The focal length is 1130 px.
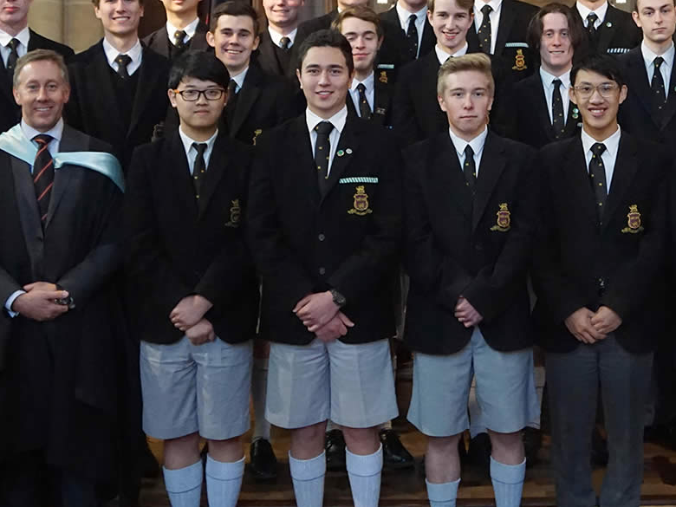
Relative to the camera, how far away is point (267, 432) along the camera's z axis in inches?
163

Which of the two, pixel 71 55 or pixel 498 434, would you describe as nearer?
pixel 498 434

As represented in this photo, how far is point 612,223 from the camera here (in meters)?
3.34

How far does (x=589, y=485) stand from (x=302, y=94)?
170cm

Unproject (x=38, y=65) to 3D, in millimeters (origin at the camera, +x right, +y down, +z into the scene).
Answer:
(-909, -576, 3538)

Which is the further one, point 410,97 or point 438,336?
point 410,97

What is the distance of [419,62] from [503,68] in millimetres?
414

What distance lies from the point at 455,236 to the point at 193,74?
926 millimetres

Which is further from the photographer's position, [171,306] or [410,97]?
[410,97]

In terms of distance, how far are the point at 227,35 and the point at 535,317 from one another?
1.50 meters

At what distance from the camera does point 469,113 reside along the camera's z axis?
334 centimetres

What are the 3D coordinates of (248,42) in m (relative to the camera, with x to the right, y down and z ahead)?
(-0.32, -0.76, 4.07)

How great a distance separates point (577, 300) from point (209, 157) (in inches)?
47.5

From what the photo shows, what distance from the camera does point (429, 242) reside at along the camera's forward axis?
135 inches

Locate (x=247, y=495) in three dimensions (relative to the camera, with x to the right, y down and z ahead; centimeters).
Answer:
(-30, 80, 384)

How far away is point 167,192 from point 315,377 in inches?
28.3

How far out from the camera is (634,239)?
132 inches

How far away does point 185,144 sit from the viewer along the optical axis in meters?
3.53

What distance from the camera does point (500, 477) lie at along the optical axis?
11.3 ft

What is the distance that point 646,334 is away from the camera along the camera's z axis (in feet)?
10.9

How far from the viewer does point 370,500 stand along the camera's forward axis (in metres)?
3.51
